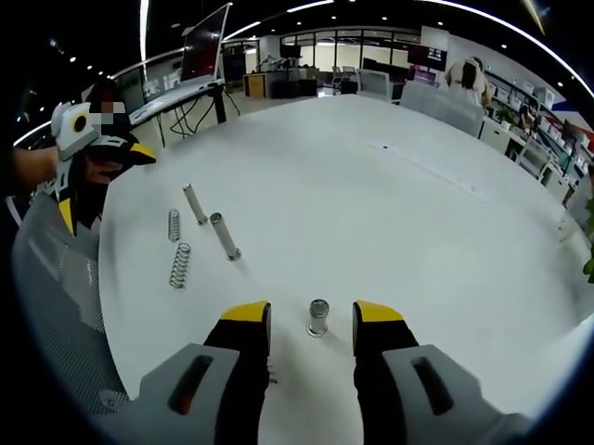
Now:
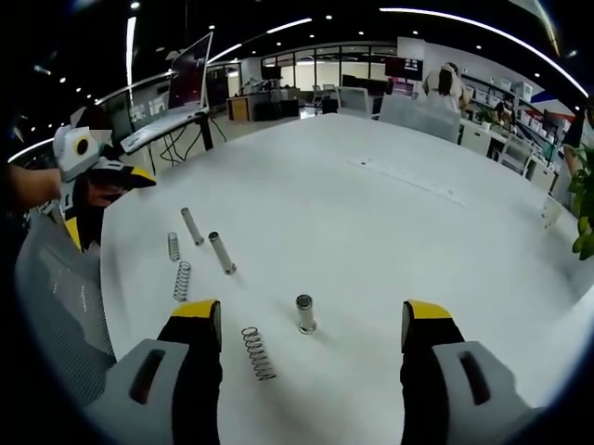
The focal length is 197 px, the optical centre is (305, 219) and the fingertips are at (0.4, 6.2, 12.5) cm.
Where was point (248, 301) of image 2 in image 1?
[251, 292]
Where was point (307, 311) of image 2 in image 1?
[322, 319]
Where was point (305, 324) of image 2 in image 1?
[316, 326]
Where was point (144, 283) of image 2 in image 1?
[141, 264]
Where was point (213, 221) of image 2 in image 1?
[218, 198]
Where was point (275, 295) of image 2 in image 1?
[282, 288]
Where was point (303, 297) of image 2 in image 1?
[319, 302]
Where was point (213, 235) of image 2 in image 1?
[216, 216]
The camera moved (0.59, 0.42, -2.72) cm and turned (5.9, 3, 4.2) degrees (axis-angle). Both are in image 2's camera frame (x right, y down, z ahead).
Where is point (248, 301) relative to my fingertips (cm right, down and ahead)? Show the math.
Same point in image 1: (251, 292)
Lens distortion: too large to triangulate
Estimated depth ≈ 18.8 cm
Right of the camera ≈ -6.0 cm
Down from the camera ≈ 8.7 cm
Offset = (right, down, depth) - fingertips = (-6.0, 8.7, 18.8) - (0.4, 6.2, 12.5) = (-6.4, 2.5, 6.3) cm
Between the fingers? no
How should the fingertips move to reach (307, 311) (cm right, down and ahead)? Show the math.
Same point in image 1: (322, 319)
Lens distortion: small
Corrected for the turn = (322, 319) rotated by (-5.9, -3, -4.2) degrees = (321, 344)
Disparity in y = 344 - 311 = 33 px
Pixels from centre = 344 - 219 = 125 px
Depth = (focal length × move down - pixels from centre × move ahead) / disparity = (197 × 0.42 - 125 × (-2.72)) / 33 = (82.74 - (-340)) / 33 = 422.74 / 33 = 12.8 cm
Right of the camera ≈ 0.2 cm
Down from the camera ≈ 6.6 cm
Offset = (right, down, depth) - fingertips = (0.2, 6.6, 12.8) - (0.4, 6.2, 12.5) = (-0.2, 0.4, 0.3) cm
Between the fingers? yes
